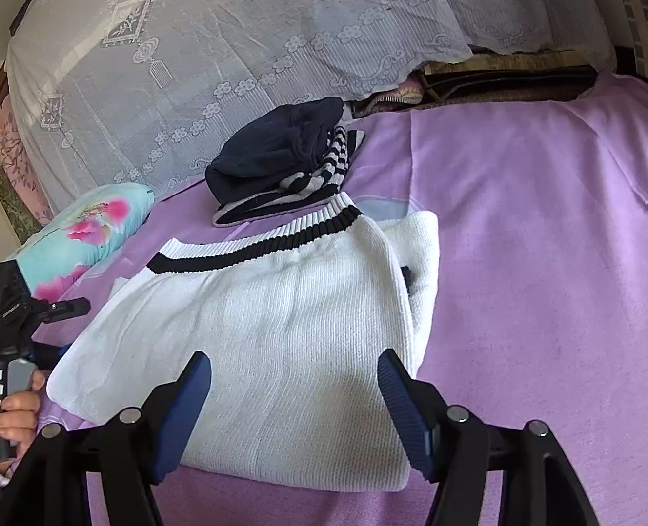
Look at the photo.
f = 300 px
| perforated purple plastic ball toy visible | NO. |
| turquoise floral pillow position in the image | <90, 233> |
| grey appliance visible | NO. |
